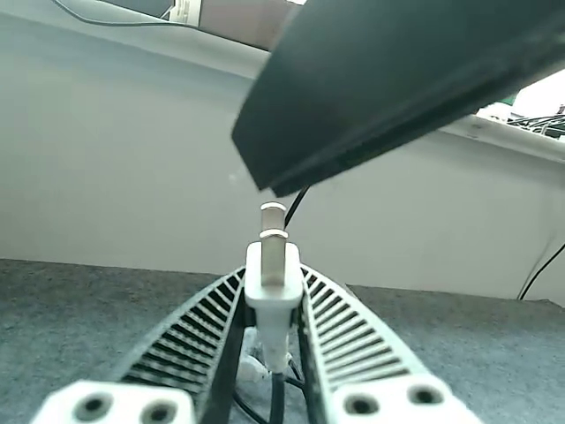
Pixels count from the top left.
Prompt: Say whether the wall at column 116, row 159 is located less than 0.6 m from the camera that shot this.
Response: Yes.

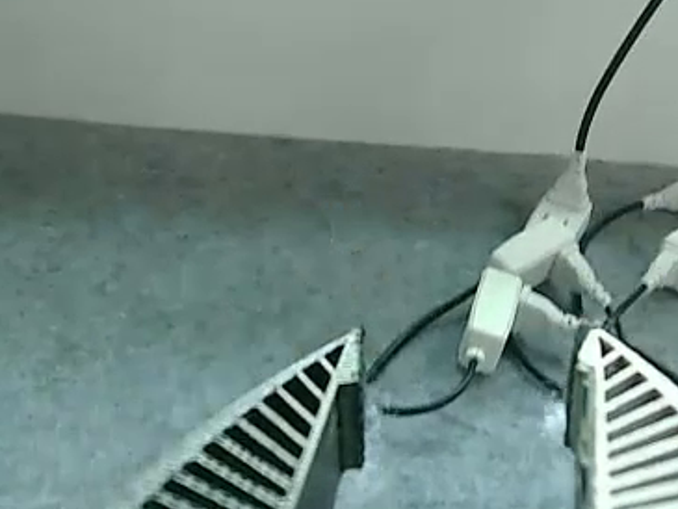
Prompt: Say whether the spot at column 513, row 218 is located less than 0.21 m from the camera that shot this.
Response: No.

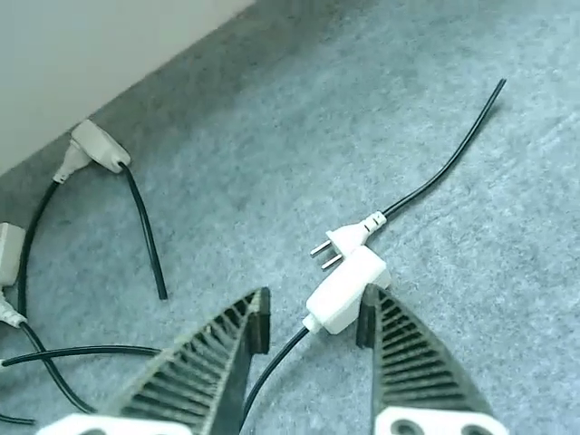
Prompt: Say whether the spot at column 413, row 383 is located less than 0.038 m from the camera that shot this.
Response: No.

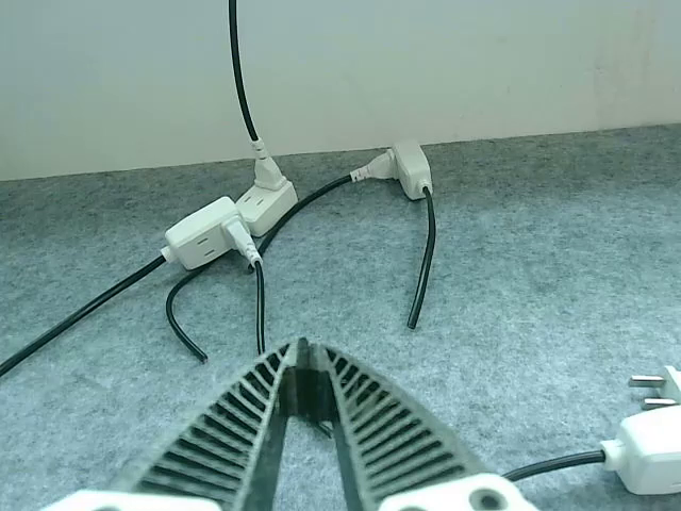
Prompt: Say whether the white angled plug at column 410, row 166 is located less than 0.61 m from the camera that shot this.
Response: Yes.

